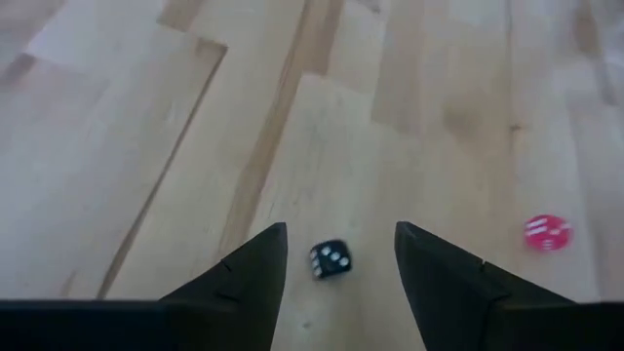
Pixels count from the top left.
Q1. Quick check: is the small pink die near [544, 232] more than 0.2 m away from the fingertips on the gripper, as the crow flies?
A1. No

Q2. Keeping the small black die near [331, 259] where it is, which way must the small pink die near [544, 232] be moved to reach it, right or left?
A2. left

